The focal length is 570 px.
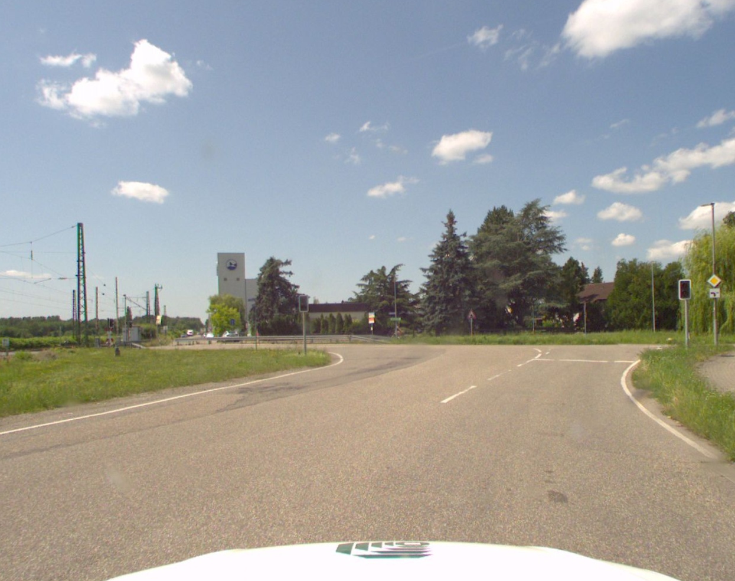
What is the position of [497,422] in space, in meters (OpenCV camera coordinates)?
(2.04, 2.03, 8.75)

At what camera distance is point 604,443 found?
7093 millimetres

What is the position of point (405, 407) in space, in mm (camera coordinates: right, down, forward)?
(690, 2097, 10188)

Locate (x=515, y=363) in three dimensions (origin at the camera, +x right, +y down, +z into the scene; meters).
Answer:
(5.22, 2.55, 19.92)

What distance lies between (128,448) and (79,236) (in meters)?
48.8

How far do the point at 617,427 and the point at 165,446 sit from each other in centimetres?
631

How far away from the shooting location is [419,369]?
18.2 meters

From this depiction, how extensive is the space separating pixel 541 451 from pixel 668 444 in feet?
5.99

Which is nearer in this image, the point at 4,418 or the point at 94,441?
the point at 94,441

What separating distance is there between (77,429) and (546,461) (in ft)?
21.3

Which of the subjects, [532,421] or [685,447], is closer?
[685,447]

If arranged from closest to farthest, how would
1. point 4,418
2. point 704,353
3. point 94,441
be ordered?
point 94,441
point 4,418
point 704,353

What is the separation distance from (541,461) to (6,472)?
18.5ft

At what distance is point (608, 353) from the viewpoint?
79.3 feet

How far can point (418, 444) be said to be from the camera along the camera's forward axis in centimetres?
710

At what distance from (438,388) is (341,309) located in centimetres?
6075

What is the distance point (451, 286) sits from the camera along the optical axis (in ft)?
213

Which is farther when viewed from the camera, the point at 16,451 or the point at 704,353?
the point at 704,353

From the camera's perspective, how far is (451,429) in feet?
26.7

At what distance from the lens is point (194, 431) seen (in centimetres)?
808

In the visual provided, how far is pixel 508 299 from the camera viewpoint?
223 ft

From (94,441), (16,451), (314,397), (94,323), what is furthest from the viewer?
(94,323)

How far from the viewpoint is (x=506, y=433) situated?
7.81 metres
